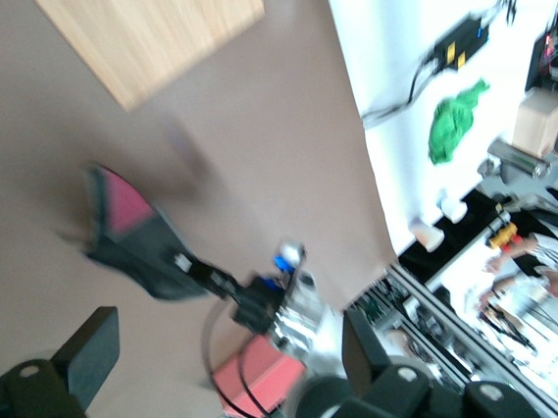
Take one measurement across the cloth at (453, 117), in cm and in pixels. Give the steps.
Real size ≈ 20.8 cm
Edges: (429, 157), (472, 87)
Size in the image = √((472 − 429)² + (157 − 87)²) = 82 px
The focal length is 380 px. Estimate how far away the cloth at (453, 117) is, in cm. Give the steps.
Depth = focal length × real size ÷ size in the image = 380 × 20.8 ÷ 82 = 96.4 cm
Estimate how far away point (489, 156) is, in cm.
132.1
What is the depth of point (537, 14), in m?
0.961
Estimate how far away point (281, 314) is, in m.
0.462
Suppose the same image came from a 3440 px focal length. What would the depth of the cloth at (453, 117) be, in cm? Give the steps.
Depth = focal length × real size ÷ size in the image = 3440 × 20.8 ÷ 82 = 872.6 cm
